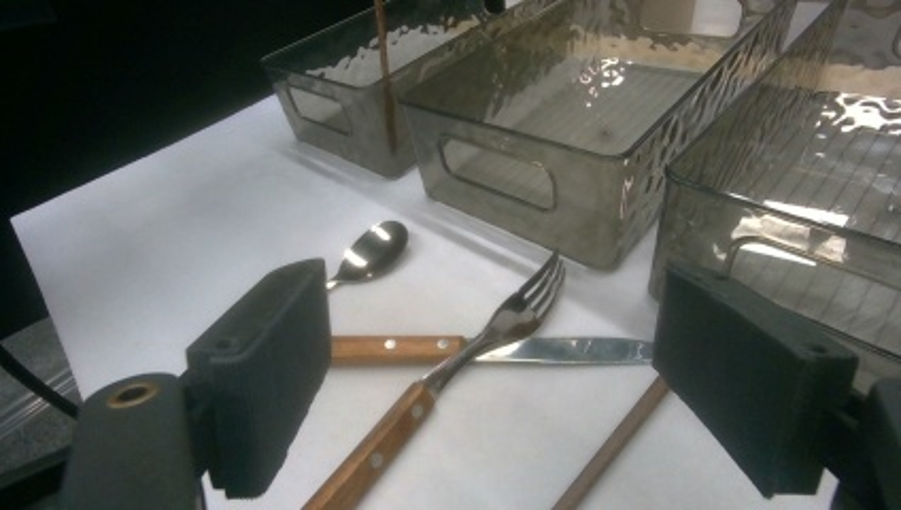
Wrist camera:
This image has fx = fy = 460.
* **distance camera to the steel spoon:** 0.287 metres
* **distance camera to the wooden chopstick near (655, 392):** 0.200 metres
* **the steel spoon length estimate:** 0.052 metres
